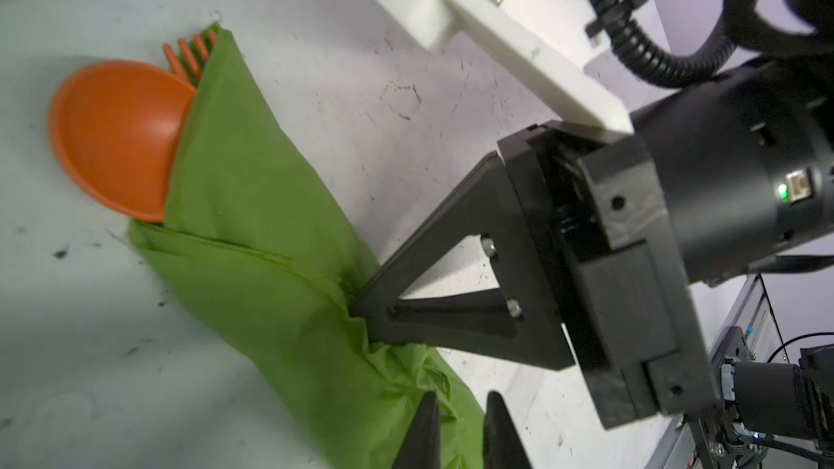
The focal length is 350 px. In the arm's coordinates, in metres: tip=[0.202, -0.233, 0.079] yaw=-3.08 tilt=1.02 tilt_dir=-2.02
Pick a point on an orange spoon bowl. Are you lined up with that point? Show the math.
Orange spoon bowl: at (117, 139)
Going straight down, the gripper lands at: (383, 402)
Offset right in the picture ≈ -0.090 m
Offset up in the picture ≈ 0.070 m
Picture right, in the arm's axes = (cos(yaw), sin(yaw)) = (cos(-3.08), sin(-3.08)) = (-0.998, -0.062)
Picture up, in the arm's axes = (-sin(yaw), cos(yaw)) = (0.062, -0.998)
Move = offset right × picture right + offset up × picture up = -0.090 × (-0.998, -0.062) + 0.070 × (0.062, -0.998) = (0.094, -0.064) m
Goal = tip + move = (0.202, -0.233) + (0.094, -0.064) = (0.296, -0.297) m
Distance to move = √(0.094² + (-0.064)²) = 0.114 m
Lined up (within 0.02 m)? 0.114 ≥ 0.02, so no
